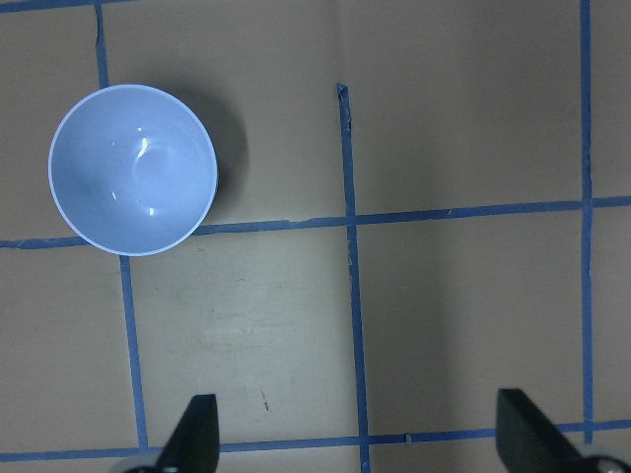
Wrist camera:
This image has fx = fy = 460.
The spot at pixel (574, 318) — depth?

47.7 centimetres

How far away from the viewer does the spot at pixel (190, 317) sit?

48.5 centimetres

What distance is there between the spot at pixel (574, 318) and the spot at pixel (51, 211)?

55.7 centimetres

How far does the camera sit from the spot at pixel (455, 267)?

47.4 centimetres

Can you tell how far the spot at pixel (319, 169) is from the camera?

46.7 centimetres

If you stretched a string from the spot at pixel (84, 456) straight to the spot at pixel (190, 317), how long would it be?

19.9 centimetres

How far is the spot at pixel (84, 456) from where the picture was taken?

50.2 centimetres

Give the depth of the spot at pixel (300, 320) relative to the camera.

48.3 centimetres

